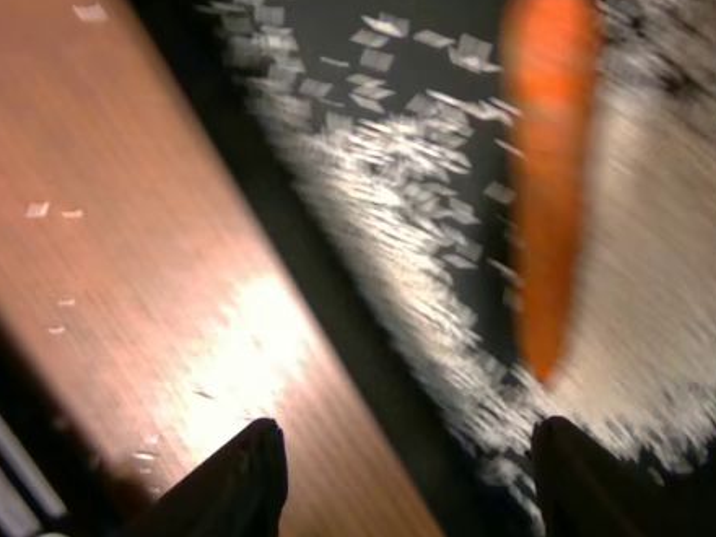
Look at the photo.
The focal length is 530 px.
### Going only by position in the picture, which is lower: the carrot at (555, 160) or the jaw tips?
The jaw tips

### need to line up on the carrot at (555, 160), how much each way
2.1 in to the right, 0.9 in up

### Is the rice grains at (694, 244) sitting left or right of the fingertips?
Right

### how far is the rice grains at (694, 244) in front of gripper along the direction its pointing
~3.7 in

